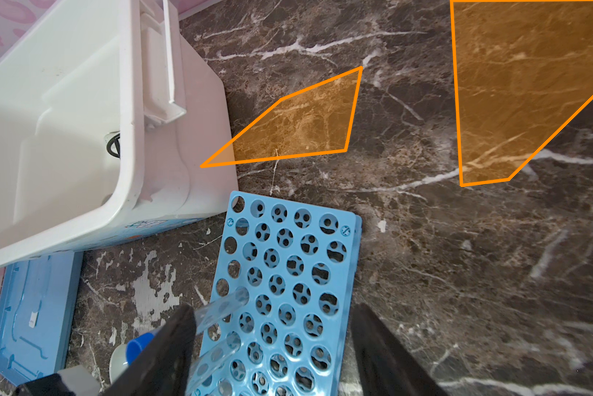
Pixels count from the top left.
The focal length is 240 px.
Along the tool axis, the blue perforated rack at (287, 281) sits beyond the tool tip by 92 mm.
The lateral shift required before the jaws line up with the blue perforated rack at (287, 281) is 16 mm to the right.
